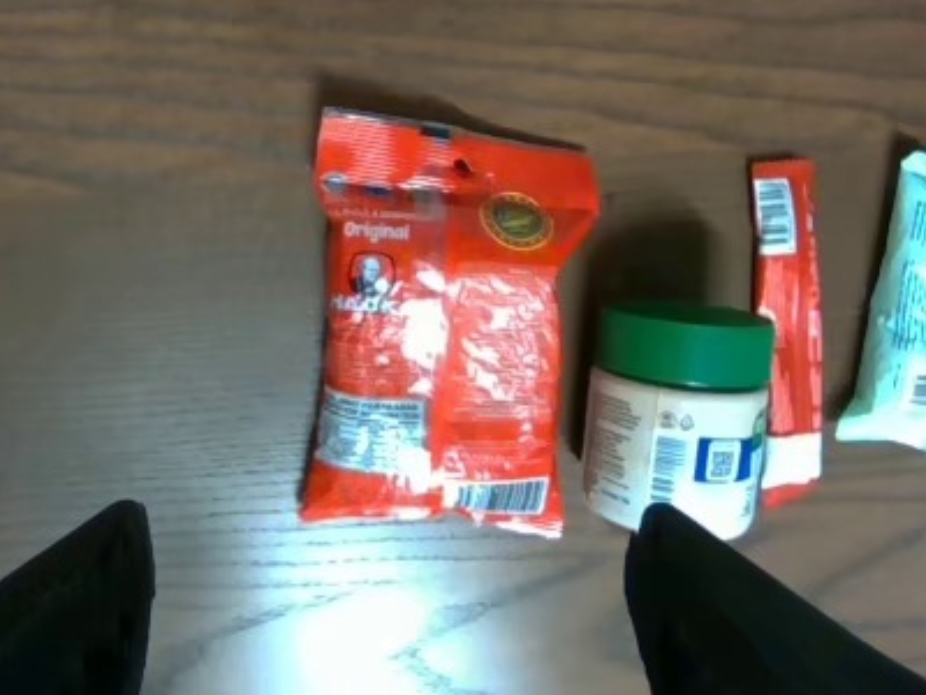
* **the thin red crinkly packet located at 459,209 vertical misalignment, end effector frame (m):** down: 0.03
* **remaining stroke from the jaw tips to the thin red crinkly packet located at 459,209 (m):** 0.20
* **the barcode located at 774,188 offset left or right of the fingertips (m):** right: 0.17
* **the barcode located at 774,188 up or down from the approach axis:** down
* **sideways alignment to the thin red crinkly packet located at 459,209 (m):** right: 0.03
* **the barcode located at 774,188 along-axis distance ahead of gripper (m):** 0.24
